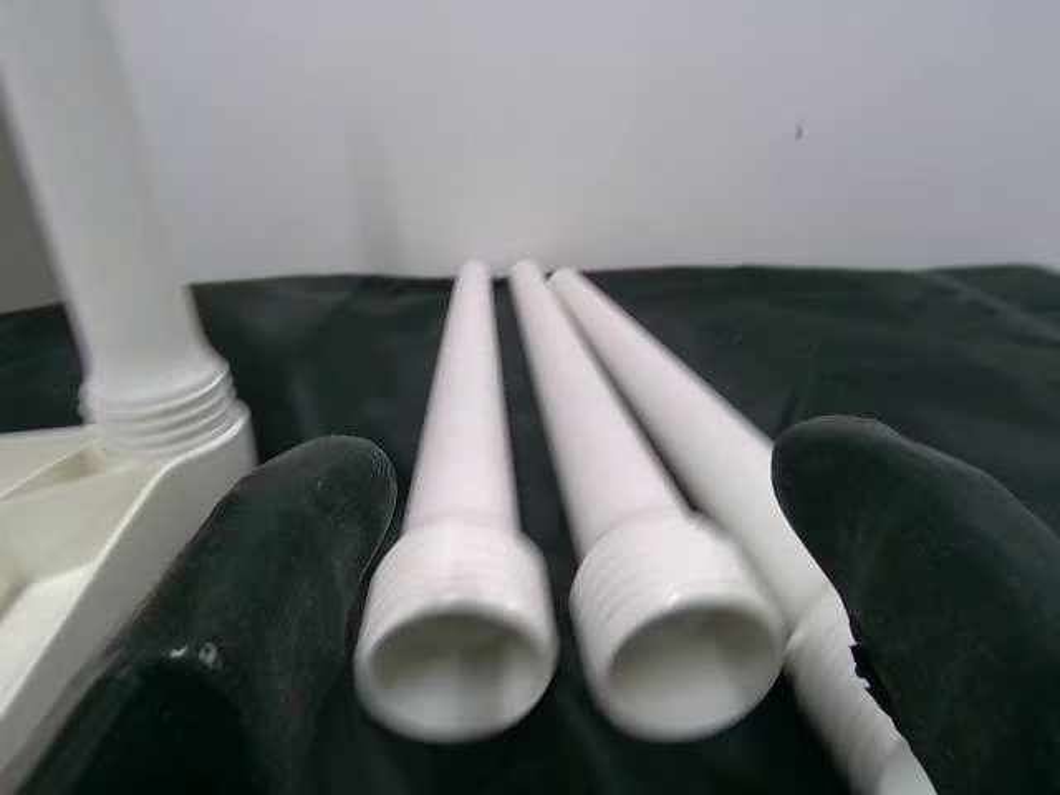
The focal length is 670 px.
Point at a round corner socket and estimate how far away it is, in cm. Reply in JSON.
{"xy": [457, 646], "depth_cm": 19.5}
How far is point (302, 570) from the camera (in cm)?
6.9
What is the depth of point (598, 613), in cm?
17.2
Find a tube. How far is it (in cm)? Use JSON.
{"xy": [671, 663], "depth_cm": 19.2}
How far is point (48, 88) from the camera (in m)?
0.22
